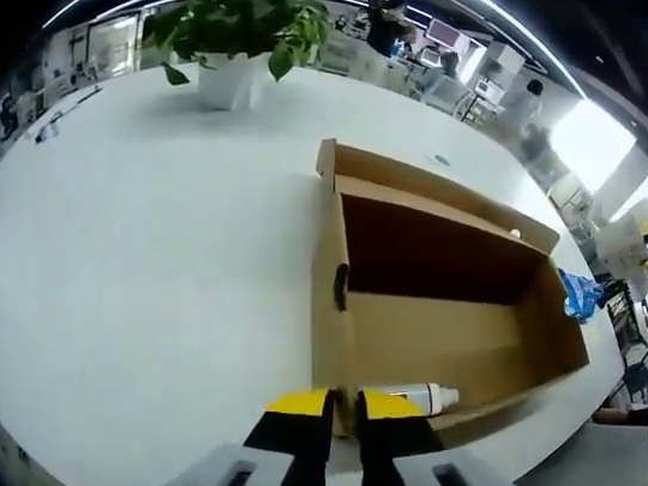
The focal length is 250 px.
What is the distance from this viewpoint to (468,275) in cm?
24.8

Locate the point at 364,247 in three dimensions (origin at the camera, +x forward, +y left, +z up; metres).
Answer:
(0.204, -0.033, -0.004)

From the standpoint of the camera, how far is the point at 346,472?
0.128m

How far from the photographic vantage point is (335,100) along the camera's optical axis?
0.596 m

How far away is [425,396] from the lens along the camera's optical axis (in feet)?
0.499

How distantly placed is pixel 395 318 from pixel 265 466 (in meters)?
0.197

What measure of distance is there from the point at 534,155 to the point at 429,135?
2.554 meters

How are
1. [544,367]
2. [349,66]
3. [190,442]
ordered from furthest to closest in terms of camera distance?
[349,66], [544,367], [190,442]

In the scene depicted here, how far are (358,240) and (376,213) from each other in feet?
0.096

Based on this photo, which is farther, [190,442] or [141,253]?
[141,253]

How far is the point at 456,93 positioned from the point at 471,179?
2.356 metres

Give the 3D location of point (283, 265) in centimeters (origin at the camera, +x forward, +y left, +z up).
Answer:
(23.7, 3.8, -2.1)

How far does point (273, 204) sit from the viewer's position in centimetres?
28.7

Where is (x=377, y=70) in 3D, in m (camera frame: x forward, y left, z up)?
(2.313, -0.534, 1.964)

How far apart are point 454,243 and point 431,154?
0.393m

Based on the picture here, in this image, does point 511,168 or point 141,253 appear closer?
point 141,253

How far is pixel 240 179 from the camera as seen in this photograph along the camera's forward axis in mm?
303

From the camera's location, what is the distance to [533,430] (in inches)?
6.26

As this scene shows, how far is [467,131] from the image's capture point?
83.6cm

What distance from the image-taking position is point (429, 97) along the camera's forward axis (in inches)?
84.78

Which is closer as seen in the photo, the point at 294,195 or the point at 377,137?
the point at 294,195

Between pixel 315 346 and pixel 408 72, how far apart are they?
318.2cm

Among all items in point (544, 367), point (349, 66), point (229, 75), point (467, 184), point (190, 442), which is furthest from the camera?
point (349, 66)
